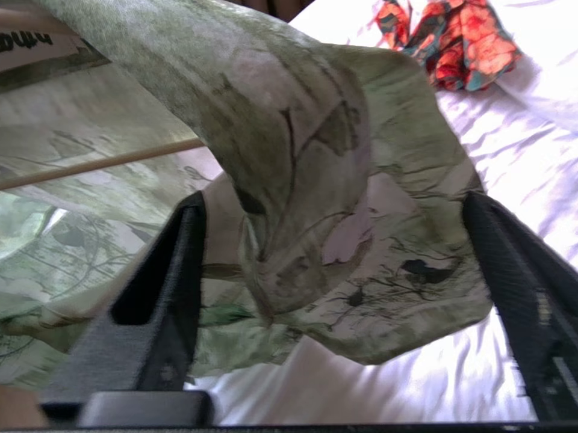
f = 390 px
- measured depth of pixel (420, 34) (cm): 86.7
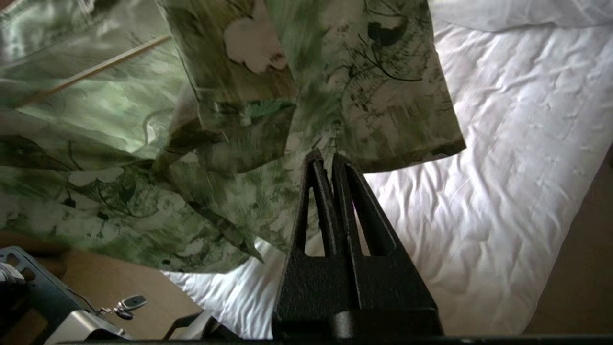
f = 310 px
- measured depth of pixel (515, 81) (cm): 80.1
